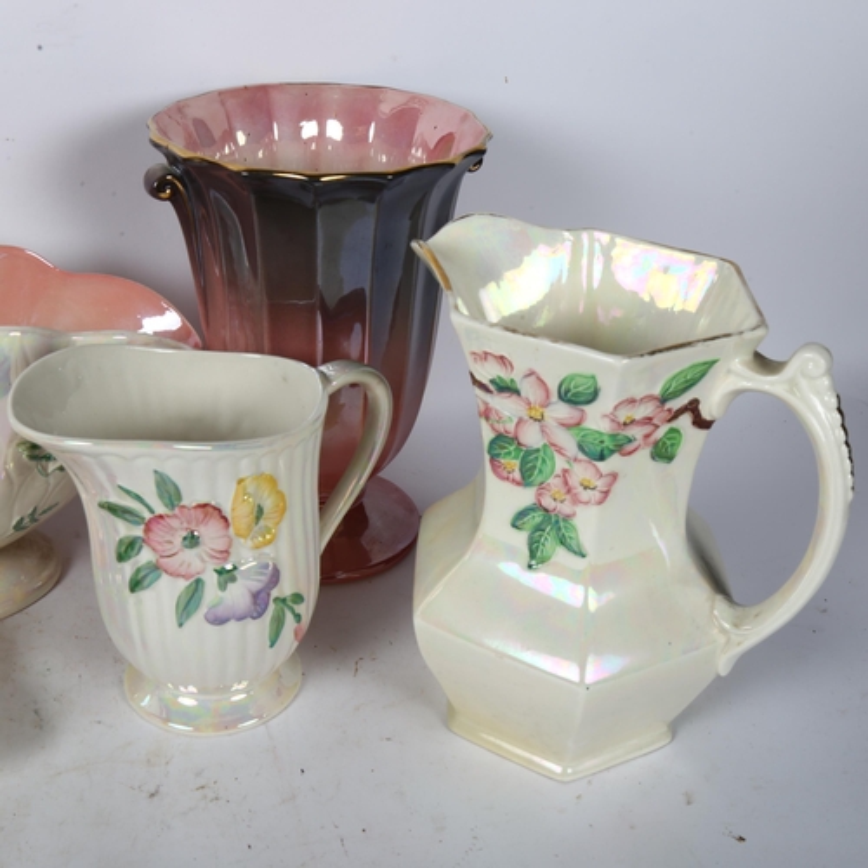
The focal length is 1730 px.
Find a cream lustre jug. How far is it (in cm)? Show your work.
Pixel: (601, 492)
Opposite edges: (570, 778), (622, 242)
Size in the image = sqrt((622 - 570)^2 + (778 - 242)^2) = 539 px
Actual size ≈ 21.4 cm
Distance = focal length * actual size / size in the image = 1730 * 21.4 / 539 = 68.7 cm
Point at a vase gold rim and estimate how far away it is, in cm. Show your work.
Pixel: (318, 176)
Opposite edges: (148, 131), (488, 138)
Size in the image = sqrt((488 - 148)^2 + (138 - 131)^2) = 340 px
Actual size ≈ 14.8 cm
Distance = focal length * actual size / size in the image = 1730 * 14.8 / 340 = 75.3 cm
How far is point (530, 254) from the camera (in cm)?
72.7
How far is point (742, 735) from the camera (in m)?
0.74
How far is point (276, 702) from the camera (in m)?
0.74
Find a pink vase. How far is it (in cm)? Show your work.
Pixel: (323, 250)
Opposite edges: (285, 84), (393, 563)
Size in the image = sqrt((393 - 285)^2 + (563 - 84)^2) = 491 px
Actual size ≈ 22.1 cm
Distance = focal length * actual size / size in the image = 1730 * 22.1 / 491 = 77.9 cm
